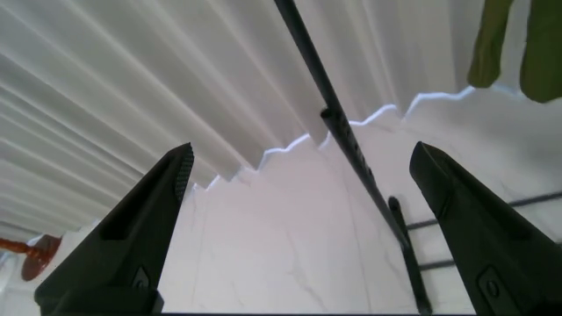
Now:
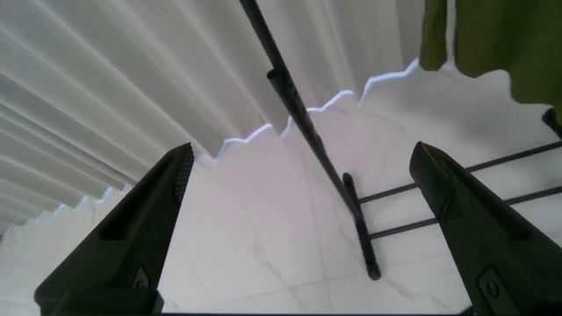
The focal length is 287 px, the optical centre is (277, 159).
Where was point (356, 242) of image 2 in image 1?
[404, 273]
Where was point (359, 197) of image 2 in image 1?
[407, 223]
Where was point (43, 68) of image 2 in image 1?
[97, 92]
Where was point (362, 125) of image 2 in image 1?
[408, 143]
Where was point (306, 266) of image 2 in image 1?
[348, 294]
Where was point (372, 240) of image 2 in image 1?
[422, 272]
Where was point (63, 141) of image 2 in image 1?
[112, 157]
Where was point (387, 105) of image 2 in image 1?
[437, 122]
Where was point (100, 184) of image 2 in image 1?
hidden
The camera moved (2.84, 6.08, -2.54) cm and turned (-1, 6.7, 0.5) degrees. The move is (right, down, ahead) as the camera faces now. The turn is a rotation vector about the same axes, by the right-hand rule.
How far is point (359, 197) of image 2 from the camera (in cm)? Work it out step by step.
Match in image 1: (407, 223)
Lens distortion: small
Corrected for the turn = (407, 223) rotated by (1, -6.7, -0.5) degrees = (369, 214)
Parallax in y = 214 − 197 = 17 px
Pixels from centre = 214 − 159 = 55 px
Depth = (focal length × move down − pixels from centre × move ahead) / parallax = (287 × 6.08 − 55 × (-2.54)) / 17 = (1744.96 − (-139.7)) / 17 = 1884.66 / 17 = 110.9 cm
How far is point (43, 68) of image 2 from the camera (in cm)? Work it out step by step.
Match in image 1: (97, 92)
Lens distortion: small
Corrected for the turn = (97, 92) rotated by (1, -6.7, -0.5) degrees = (45, 82)
Parallax in y = 82 − 68 = 14 px
Pixels from centre = 82 − 159 = -77 px
Depth = (focal length × move down − pixels from centre × move ahead) / parallax = (287 × 6.08 − (-77) × (-2.54)) / 14 = (1744.96 − 195.58) / 14 = 1549.38 / 14 = 110.7 cm
